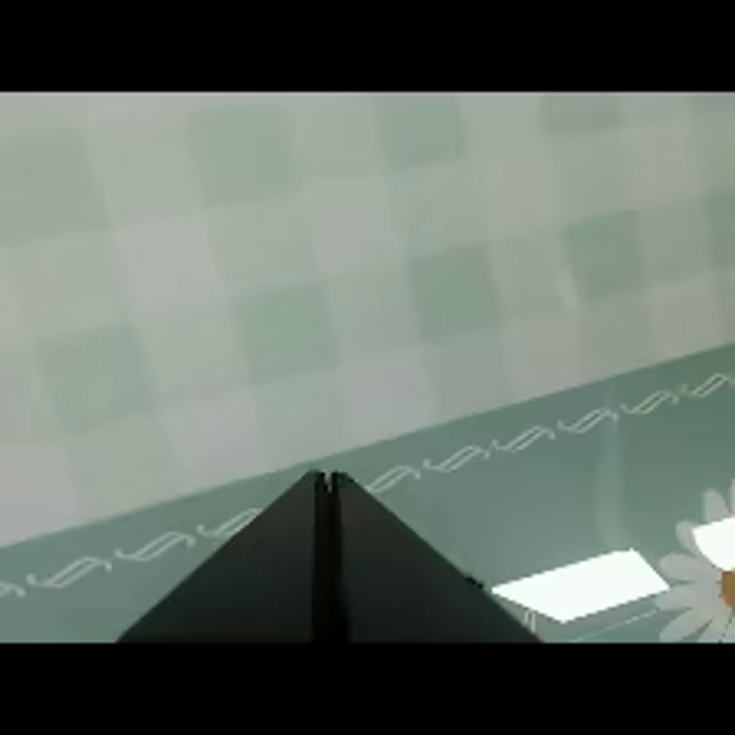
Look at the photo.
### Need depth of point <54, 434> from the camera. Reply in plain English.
Seen from the camera, point <54, 434> lies at a depth of 31.2 cm.

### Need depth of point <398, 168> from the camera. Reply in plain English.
Seen from the camera, point <398, 168> lies at a depth of 33.8 cm.

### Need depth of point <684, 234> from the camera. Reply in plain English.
Seen from the camera, point <684, 234> lies at a depth of 38.3 cm.

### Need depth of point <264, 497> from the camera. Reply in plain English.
Seen from the camera, point <264, 497> lies at a depth of 34.1 cm.

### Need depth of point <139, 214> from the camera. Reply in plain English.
Seen from the camera, point <139, 214> lies at a depth of 31.0 cm.

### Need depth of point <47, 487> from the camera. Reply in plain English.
Seen from the camera, point <47, 487> lies at a depth of 31.4 cm.

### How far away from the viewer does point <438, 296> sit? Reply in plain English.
Point <438, 296> appears at a camera distance of 35.1 cm.

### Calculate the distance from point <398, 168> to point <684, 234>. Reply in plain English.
The direct distance between point <398, 168> and point <684, 234> works out to 15.0 cm.

